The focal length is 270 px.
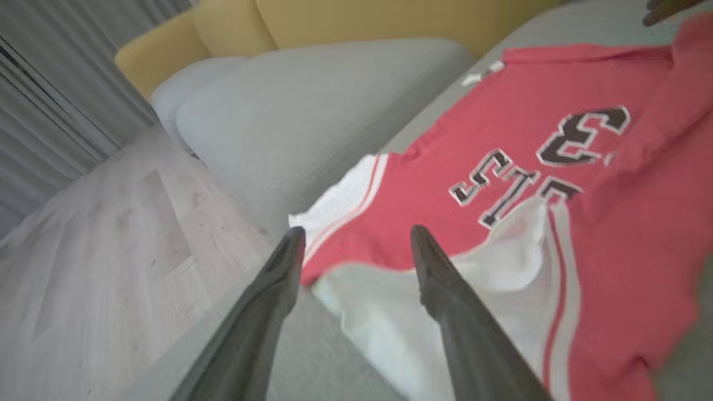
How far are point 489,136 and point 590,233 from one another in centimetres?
14.5

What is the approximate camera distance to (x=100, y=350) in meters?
0.824

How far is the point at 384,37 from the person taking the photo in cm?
78.9

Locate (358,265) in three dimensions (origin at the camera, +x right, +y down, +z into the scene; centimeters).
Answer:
(0.1, 4.3, 22.1)

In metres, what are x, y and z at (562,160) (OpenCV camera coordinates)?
(0.167, -0.042, 0.217)

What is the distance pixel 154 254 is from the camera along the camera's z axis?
3.539ft

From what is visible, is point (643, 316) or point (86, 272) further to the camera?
point (86, 272)

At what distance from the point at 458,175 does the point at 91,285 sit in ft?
4.974

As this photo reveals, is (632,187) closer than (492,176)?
Yes

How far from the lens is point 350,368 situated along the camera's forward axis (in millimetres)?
175

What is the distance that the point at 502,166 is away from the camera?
0.239 meters

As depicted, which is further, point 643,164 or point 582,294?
point 643,164

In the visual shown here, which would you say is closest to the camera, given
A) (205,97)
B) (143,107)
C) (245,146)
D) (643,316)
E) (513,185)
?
(643,316)

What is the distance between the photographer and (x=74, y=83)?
2.257m

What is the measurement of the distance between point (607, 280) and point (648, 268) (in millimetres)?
20

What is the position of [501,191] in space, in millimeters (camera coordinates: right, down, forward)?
(117, -17, 219)

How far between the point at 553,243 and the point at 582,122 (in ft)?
0.499

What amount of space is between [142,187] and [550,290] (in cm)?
206.4

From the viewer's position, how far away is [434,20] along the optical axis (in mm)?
647

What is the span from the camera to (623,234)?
0.154m

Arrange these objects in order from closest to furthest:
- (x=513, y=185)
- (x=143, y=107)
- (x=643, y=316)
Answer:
(x=643, y=316)
(x=513, y=185)
(x=143, y=107)

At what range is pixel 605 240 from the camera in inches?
6.13

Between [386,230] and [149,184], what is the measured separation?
1.903 meters
